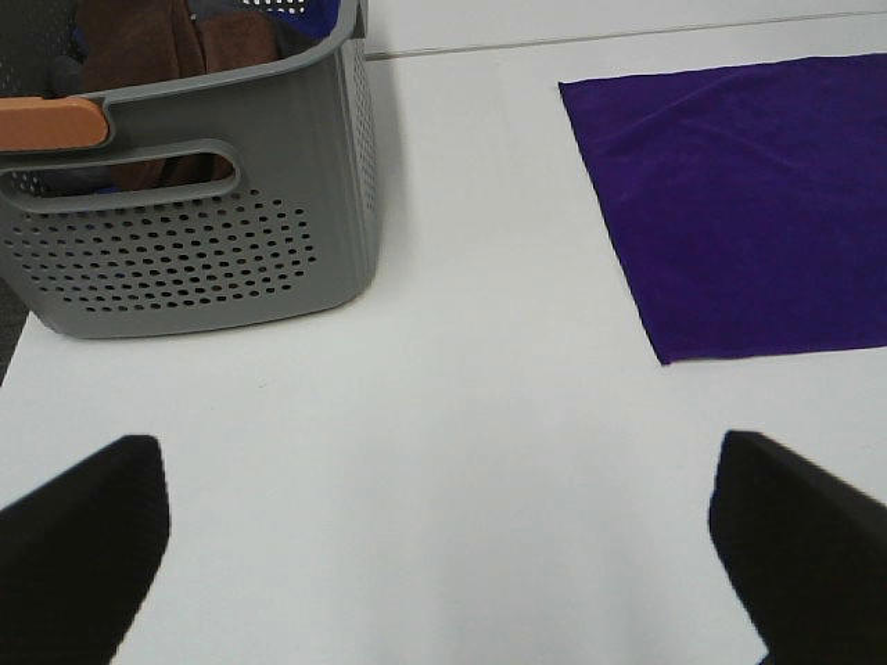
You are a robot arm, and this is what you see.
In this picture, the basket near (x=196, y=223) is left of the gripper or right?
Answer:
left
Along the viewing direction, how far away is the basket near (x=196, y=223)? In cm, please.
Answer:
39.4
